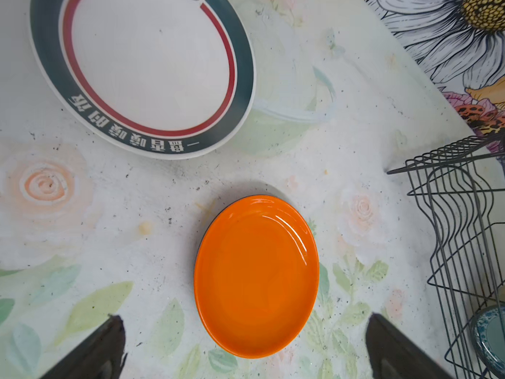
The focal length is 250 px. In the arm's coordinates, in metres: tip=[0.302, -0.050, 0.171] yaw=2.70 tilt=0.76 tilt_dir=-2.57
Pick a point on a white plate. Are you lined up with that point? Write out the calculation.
White plate: pixel (141, 63)
Where the gripper would land if lowered straight down: (168, 272)
Offset right in the image ≈ -0.037 m
Offset up in the image ≈ 0.172 m
Image right, in the arm's axes = (cos(yaw), sin(yaw)) = (cos(2.70), sin(2.70)) = (-0.904, 0.427)
Image up, in the arm's axes = (-sin(yaw), cos(yaw)) = (-0.427, -0.904)
Move = offset right × image right + offset up × image up = -0.037 × (-0.904, 0.427) + 0.172 × (-0.427, -0.904) = (-0.040, -0.171) m
Target = tip + move = (0.302, -0.050) + (-0.040, -0.171) = (0.262, -0.221) m
Distance to move = √((-0.040)² + (-0.171)²) = 0.176 m
Lined up (within 0.02 m)? 0.176 ≥ 0.02, so no
